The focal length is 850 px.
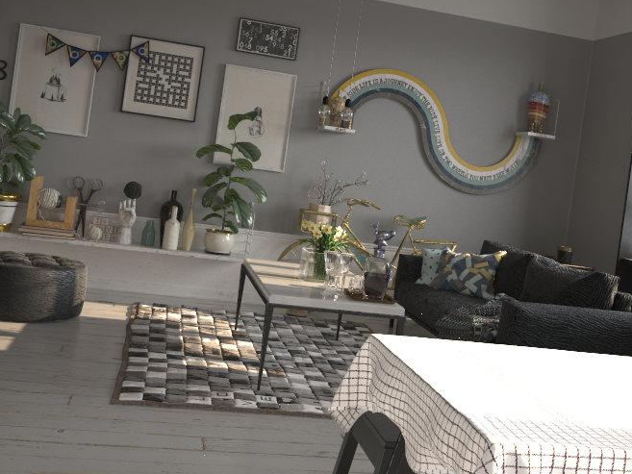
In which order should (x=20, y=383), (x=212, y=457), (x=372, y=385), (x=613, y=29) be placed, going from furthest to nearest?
(x=613, y=29) > (x=20, y=383) > (x=212, y=457) > (x=372, y=385)

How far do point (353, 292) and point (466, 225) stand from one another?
2.87 m

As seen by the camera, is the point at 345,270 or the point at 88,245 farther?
the point at 88,245

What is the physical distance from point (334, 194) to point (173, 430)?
3676 millimetres

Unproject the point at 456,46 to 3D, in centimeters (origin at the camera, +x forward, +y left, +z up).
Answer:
(713, -120, 163)

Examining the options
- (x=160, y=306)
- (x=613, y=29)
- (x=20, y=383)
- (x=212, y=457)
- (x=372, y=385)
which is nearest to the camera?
(x=372, y=385)

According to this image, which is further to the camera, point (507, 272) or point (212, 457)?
point (507, 272)

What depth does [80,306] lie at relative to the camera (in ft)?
18.3

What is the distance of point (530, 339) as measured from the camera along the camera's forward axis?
4.55 meters

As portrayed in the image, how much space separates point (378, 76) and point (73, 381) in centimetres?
384

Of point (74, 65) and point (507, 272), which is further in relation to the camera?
point (74, 65)

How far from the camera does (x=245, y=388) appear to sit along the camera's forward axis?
4359 millimetres

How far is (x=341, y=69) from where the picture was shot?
698cm

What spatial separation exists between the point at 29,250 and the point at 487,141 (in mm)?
3833

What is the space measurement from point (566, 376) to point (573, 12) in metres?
6.09

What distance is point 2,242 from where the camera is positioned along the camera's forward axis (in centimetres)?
667

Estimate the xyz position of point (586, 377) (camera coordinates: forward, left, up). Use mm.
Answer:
(1925, -614, -319)

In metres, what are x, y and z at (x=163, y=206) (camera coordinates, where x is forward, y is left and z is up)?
(6.71, 1.19, 0.24)

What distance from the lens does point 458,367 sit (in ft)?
6.09

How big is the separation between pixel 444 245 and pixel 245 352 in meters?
2.68

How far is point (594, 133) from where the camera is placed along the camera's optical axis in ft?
23.5

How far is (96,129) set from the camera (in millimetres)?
6701

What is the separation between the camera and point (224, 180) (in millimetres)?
6911
